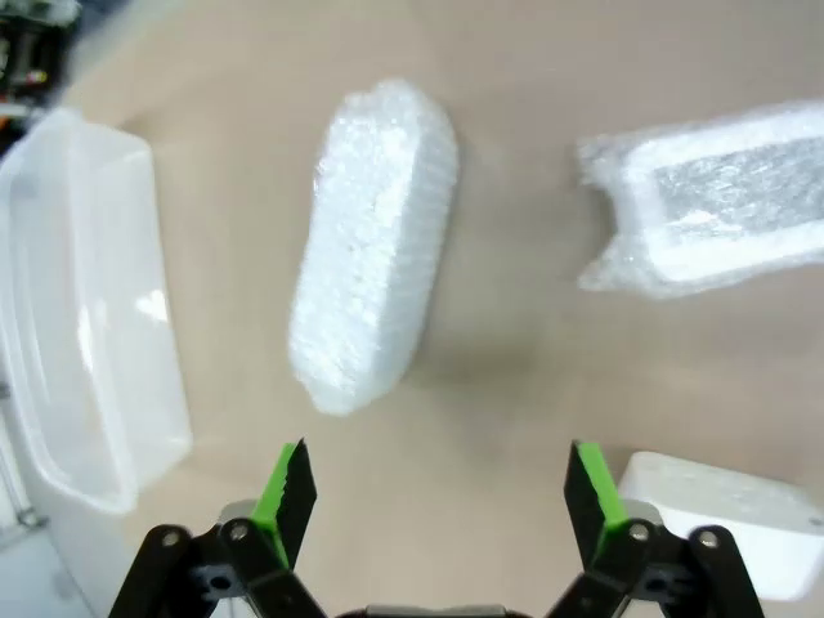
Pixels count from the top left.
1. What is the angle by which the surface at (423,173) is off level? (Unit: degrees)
88
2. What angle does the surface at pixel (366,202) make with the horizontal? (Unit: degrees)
2
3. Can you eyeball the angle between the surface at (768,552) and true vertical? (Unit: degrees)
88
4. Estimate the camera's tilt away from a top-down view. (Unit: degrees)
22
